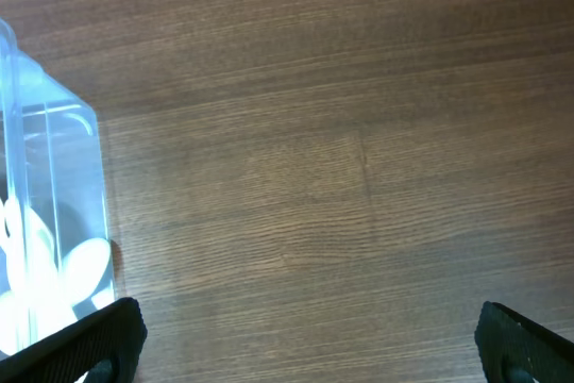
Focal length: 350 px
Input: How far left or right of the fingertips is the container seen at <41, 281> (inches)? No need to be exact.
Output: Left 7 inches
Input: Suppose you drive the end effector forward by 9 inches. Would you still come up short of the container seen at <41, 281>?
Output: No
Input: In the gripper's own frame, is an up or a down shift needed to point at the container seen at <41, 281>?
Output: Down
